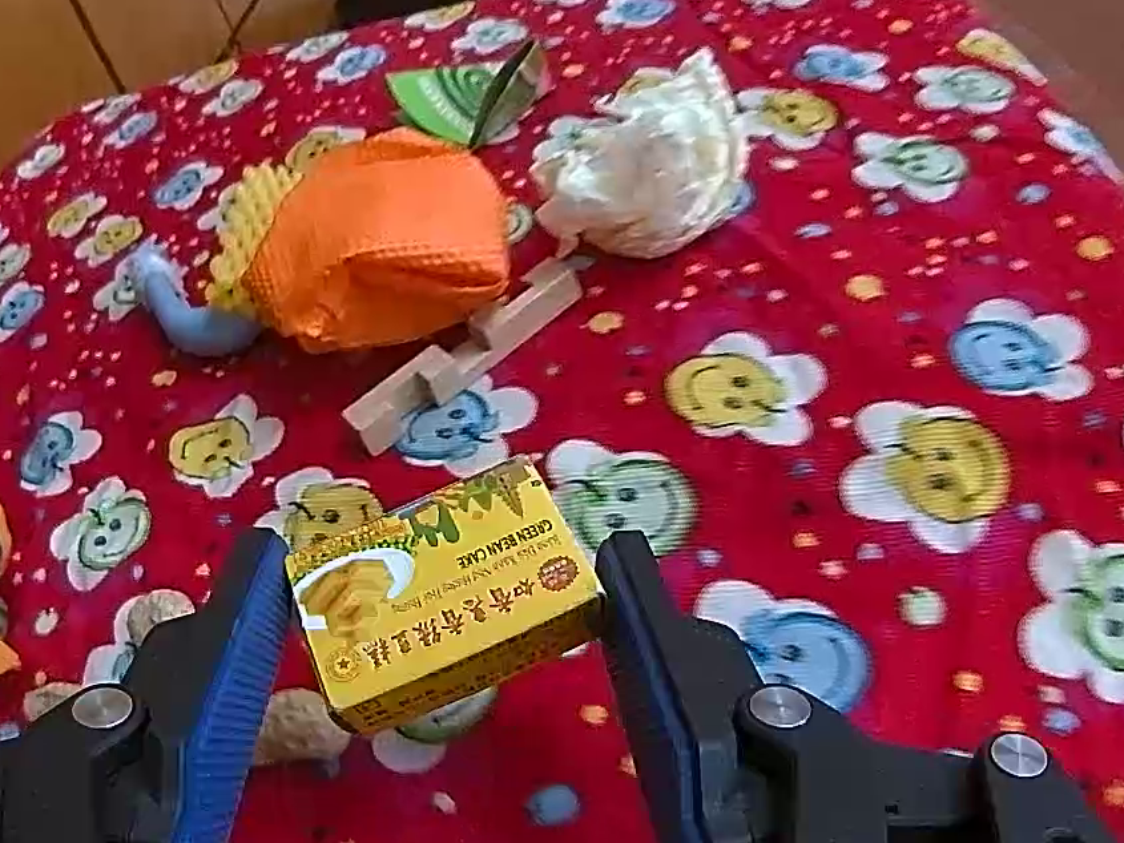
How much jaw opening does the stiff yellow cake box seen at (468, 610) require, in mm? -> roughly 40 mm
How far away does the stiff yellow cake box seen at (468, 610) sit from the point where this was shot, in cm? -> Looks like 10.7 cm.
